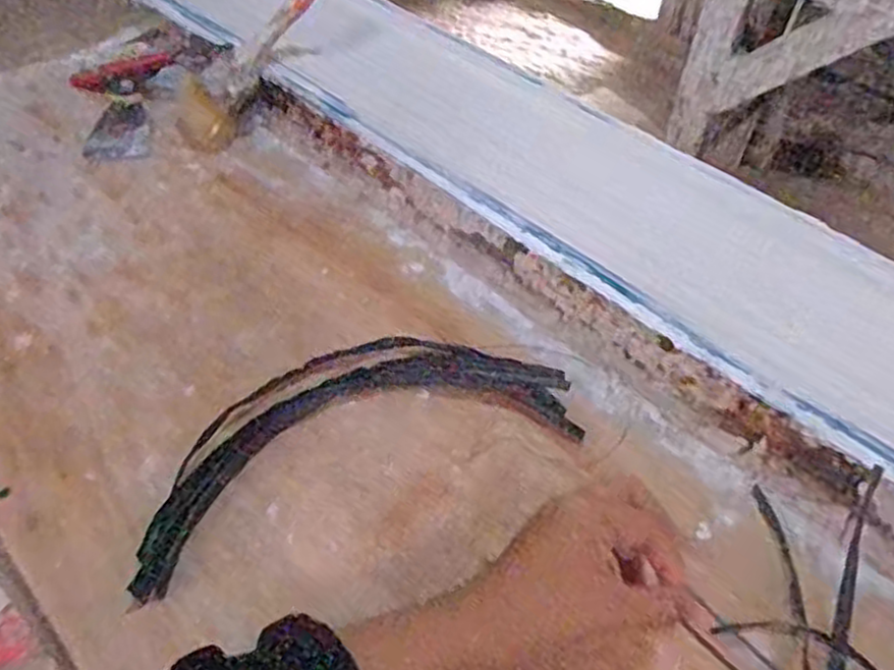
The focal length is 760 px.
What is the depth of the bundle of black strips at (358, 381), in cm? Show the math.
Endpoints: (138, 545), (568, 384)
Physical span ≈ 30.6 cm
Span in pixels = √((568 − 138)² + (545 − 384)²) = 459 px
Distance from the camera = focal length × physical span ÷ span in pixels = 760 × 30.6 ÷ 459 = 50.7 cm
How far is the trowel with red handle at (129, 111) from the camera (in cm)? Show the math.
Endpoints: (124, 56), (123, 159)
Physical span ≈ 10.5 cm
Span in pixels = √((124 − 123)² + (159 − 56)²) = 103 px
Distance from the camera = focal length × physical span ÷ span in pixels = 760 × 10.5 ÷ 103 = 77.5 cm
